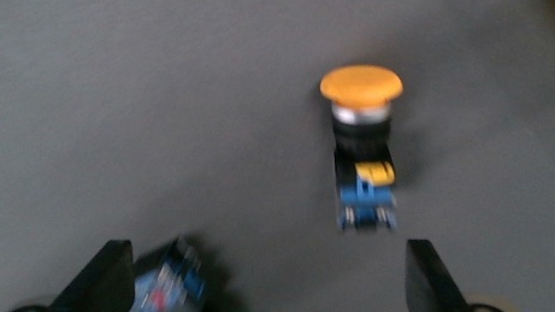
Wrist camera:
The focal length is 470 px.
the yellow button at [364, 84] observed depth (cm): 22.0
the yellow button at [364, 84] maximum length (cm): 3.9
